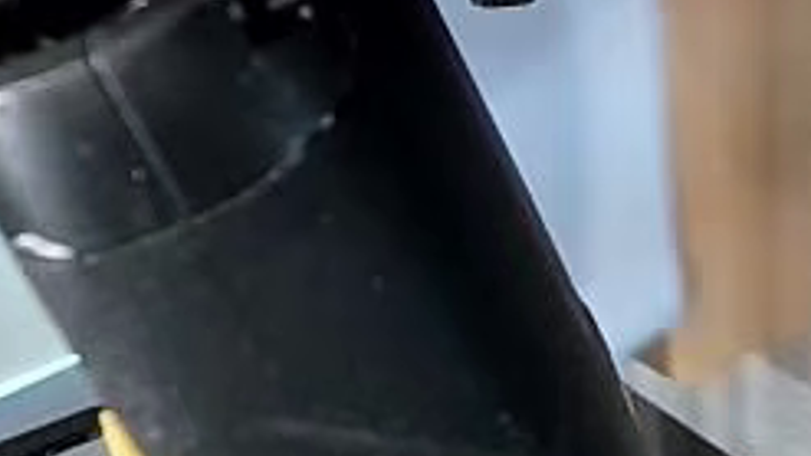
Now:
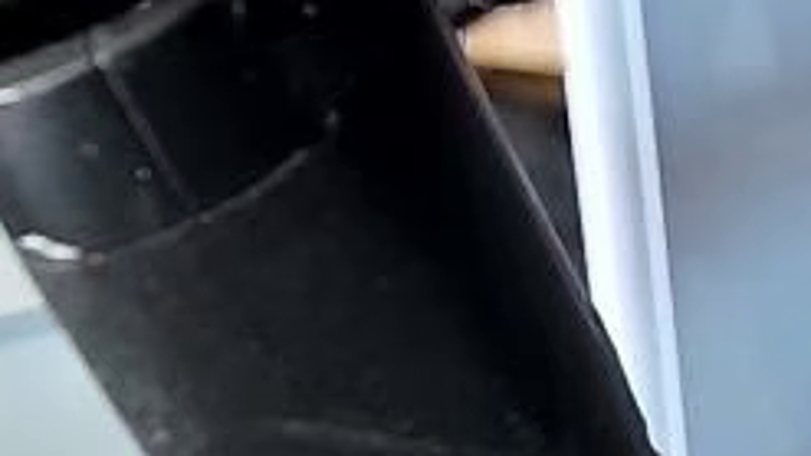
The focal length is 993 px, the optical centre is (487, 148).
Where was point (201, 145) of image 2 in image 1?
on the gripper
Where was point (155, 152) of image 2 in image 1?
on the gripper
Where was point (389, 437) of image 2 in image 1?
on the gripper
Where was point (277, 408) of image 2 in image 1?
on the gripper
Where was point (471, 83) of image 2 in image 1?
on the gripper
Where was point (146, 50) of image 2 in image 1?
on the gripper
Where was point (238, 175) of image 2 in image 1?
on the gripper
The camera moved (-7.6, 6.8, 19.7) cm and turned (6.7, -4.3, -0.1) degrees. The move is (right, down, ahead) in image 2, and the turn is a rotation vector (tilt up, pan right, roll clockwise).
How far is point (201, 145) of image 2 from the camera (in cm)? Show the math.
Same point in image 1: it moves with the camera, so can't triangulate
Depth ~ 6.4 cm
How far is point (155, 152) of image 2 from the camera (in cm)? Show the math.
Same point in image 1: it moves with the camera, so can't triangulate
Depth ~ 6.3 cm
